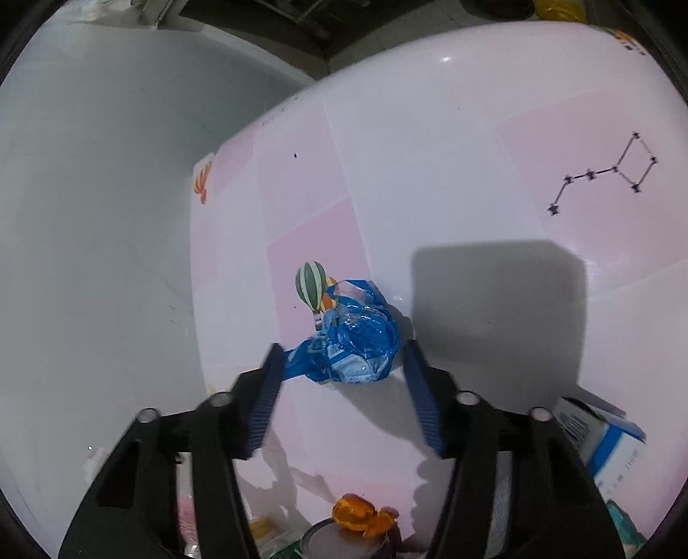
distance from camera to point (131,408) in m? Answer: about 0.263 m
Is point (325,446) in excess of 0.1 m from the lens? (yes/no) Answer: yes
Say whether point (287,283) sits closer to the lens than point (374,430) does. (yes/no) Answer: no
How far off is point (506,277) from whoever took this picture in m? Answer: about 0.104 m
distance from camera to point (286,170) in m? Answer: about 0.203 m
